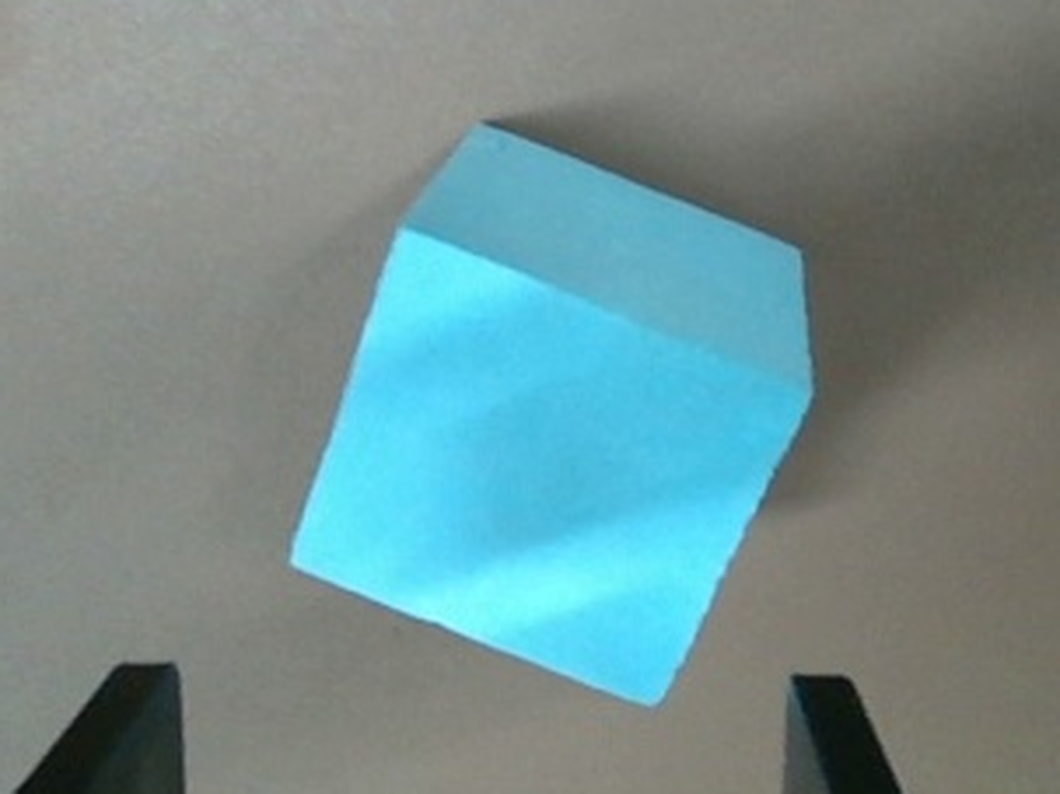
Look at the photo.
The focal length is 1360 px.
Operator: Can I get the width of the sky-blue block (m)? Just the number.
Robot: 0.061
